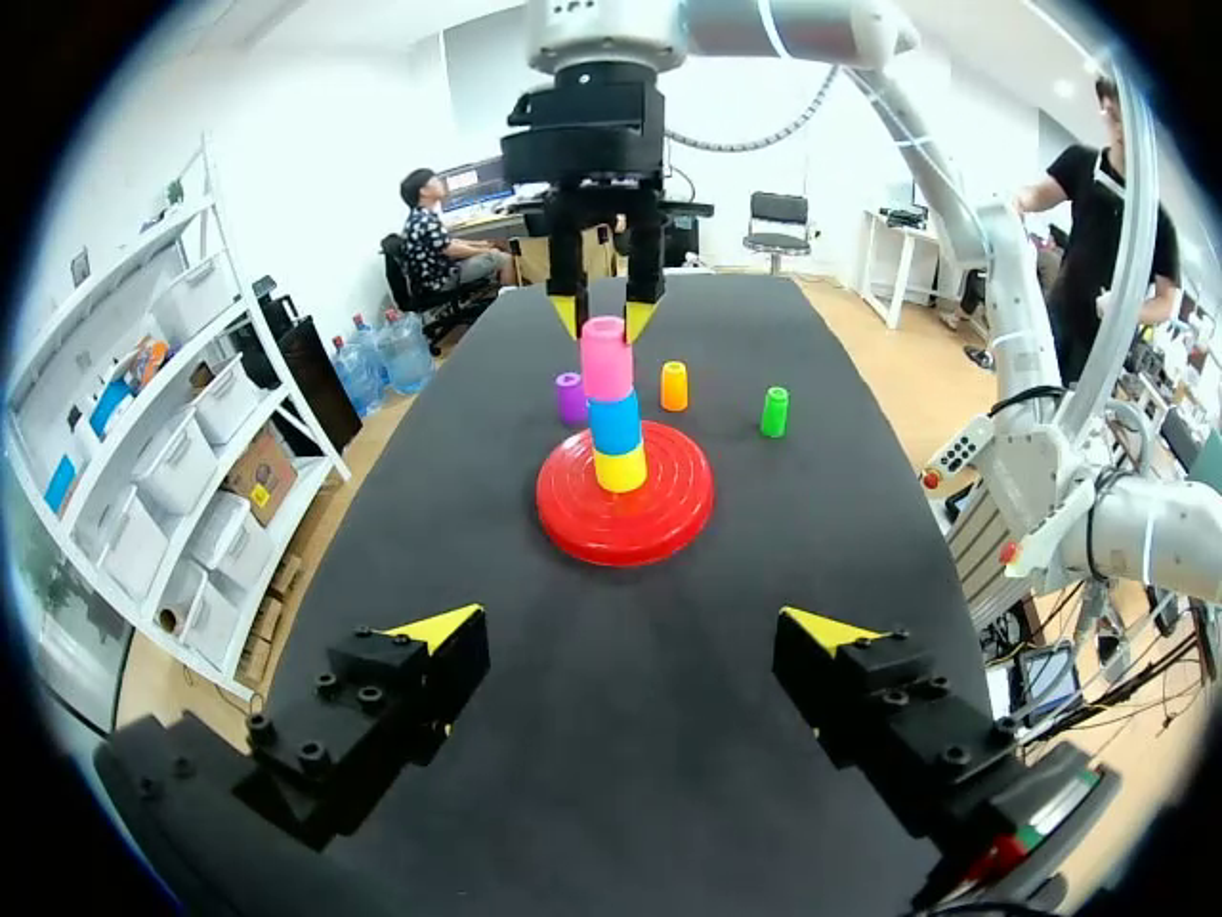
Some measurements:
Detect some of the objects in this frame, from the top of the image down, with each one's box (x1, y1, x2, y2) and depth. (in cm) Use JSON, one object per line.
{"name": "black office chair", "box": [743, 191, 811, 275], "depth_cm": 180.3}
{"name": "black office chair", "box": [382, 233, 498, 355], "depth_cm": 208.3}
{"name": "orange cup", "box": [661, 361, 689, 413], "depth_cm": 46.7}
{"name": "purple cup", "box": [556, 373, 588, 426], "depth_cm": 46.7}
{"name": "green cup", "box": [760, 386, 789, 437], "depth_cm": 41.9}
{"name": "red round plate", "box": [537, 420, 714, 567], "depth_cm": 34.3}

